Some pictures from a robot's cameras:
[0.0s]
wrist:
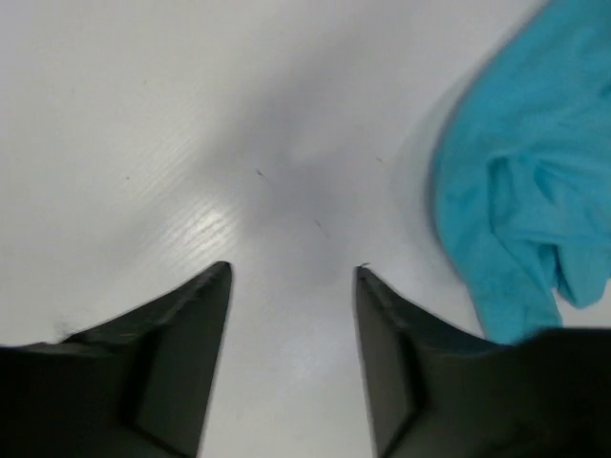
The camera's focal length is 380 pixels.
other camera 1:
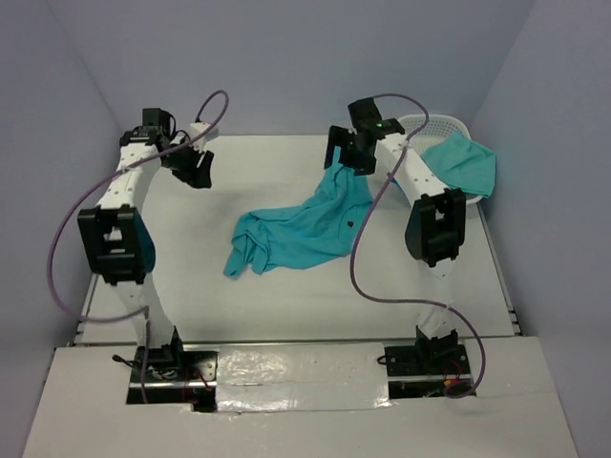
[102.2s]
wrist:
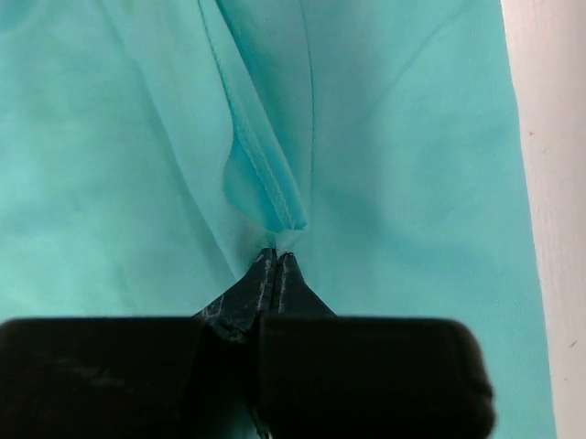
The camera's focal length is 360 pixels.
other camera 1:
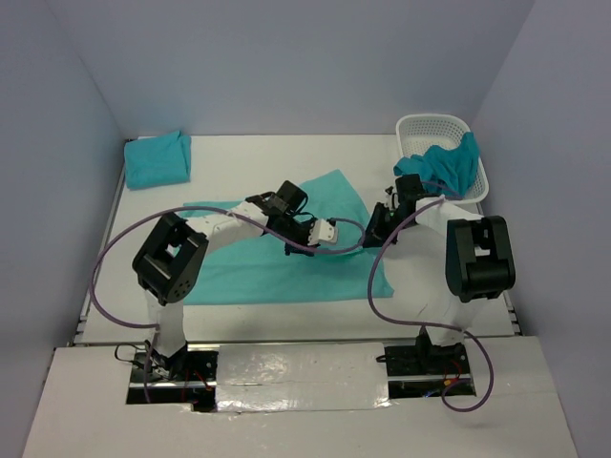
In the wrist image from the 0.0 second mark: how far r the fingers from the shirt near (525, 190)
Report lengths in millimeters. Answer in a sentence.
I'd put it at 227 mm.
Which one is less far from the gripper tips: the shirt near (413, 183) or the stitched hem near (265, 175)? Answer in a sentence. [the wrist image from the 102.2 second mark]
The stitched hem is closer.
